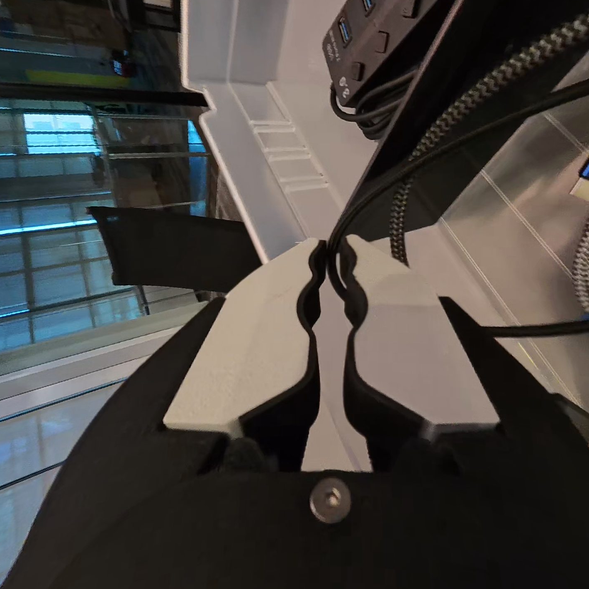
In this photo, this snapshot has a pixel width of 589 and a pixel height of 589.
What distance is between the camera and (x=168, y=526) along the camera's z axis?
51 millimetres

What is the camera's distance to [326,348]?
140 millimetres

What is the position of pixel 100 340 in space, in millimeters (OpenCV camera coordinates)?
(-2414, 543, 4679)

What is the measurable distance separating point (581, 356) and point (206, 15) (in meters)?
0.247

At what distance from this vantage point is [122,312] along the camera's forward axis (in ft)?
16.867

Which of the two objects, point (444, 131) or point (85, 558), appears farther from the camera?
point (444, 131)

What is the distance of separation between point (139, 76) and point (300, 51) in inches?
211.07

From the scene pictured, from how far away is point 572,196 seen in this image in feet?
0.389

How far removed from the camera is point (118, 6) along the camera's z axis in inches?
61.17

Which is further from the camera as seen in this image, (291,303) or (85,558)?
(291,303)

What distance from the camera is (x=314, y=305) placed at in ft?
0.337

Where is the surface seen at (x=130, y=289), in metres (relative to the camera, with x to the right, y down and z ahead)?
(-2.382, -0.117, 5.335)

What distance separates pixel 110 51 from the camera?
13.015 ft

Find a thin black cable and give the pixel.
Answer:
(508, 118)

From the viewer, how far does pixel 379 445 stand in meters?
0.074

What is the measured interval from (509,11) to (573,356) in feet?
0.444

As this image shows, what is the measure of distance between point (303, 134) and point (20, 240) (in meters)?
6.581
